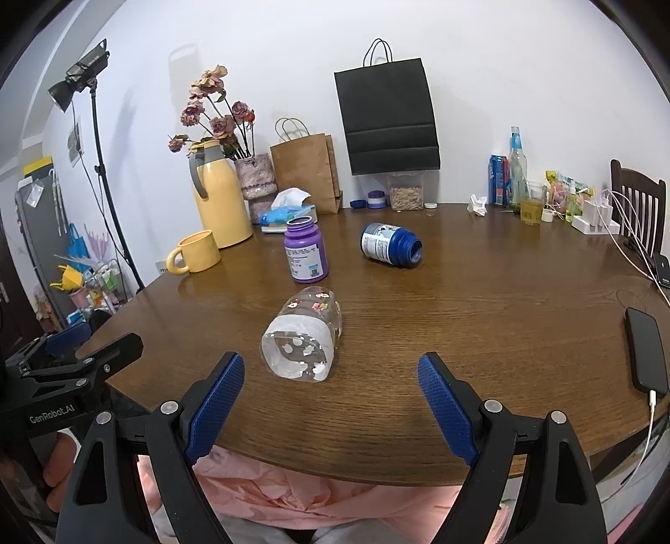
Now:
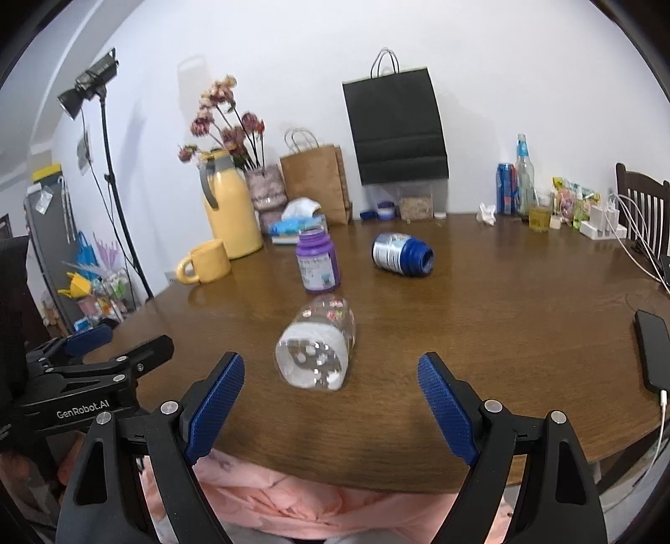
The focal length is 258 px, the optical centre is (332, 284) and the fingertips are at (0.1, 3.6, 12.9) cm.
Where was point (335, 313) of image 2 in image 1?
[321, 304]
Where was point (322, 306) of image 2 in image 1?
[308, 297]
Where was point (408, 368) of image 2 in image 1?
[394, 360]
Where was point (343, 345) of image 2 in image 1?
[328, 337]
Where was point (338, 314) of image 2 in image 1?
[323, 306]
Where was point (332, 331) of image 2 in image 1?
[317, 323]
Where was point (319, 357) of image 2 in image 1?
[306, 348]
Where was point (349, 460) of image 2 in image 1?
[335, 451]
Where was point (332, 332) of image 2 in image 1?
[317, 324]
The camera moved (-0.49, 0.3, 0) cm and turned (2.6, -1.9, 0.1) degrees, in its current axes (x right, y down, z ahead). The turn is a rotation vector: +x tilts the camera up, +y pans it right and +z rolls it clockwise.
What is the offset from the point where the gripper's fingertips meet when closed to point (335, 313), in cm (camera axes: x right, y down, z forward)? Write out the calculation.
In image 1: (321, 304)
Lens distortion: small
With the camera's turn undone = (321, 304) rotated by (-2.6, 1.9, -0.1) degrees = (330, 316)
Shift in x = 330 - 335 = -5 px, too small to triangulate
Depth ≈ 25.1 cm
Right of the camera = (x - centre x) · depth / focal length = (335 - 332) · 25.1 / 258 = 0.3 cm
Down from the camera = (y - centre y) · depth / focal length = (313 - 284) · 25.1 / 258 = 2.8 cm
From the fingertips = (right, down, depth) - fingertips = (0.3, 2.8, 25.1) - (0.1, 3.6, 12.9) = (0.2, -0.8, 12.2) cm
Between the fingers? no
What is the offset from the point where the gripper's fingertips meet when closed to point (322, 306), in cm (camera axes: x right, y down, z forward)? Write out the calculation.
In image 1: (308, 297)
Lens distortion: small
With the camera's turn undone = (308, 297) rotated by (-2.6, 1.9, -0.1) degrees = (317, 309)
Shift in x = 317 - 322 = -5 px, too small to triangulate
Depth ≈ 26.2 cm
Right of the camera = (x - centre x) · depth / focal length = (322 - 332) · 26.2 / 258 = -1.0 cm
Down from the camera = (y - centre y) · depth / focal length = (306 - 284) · 26.2 / 258 = 2.2 cm
From the fingertips = (right, down, depth) - fingertips = (-1.0, 2.2, 26.2) - (0.1, 3.6, 12.9) = (-1.1, -1.4, 13.3) cm
Between the fingers? no
